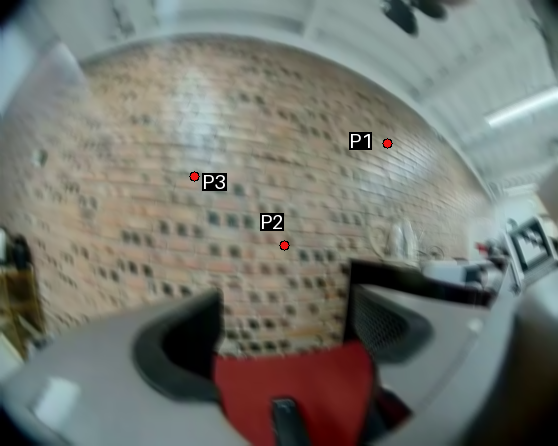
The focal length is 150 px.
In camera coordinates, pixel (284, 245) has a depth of 0.61 meters.
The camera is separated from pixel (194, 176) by 0.55 meters.
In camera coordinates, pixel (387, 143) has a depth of 0.80 meters.
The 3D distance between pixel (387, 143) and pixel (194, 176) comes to 1.15 meters.
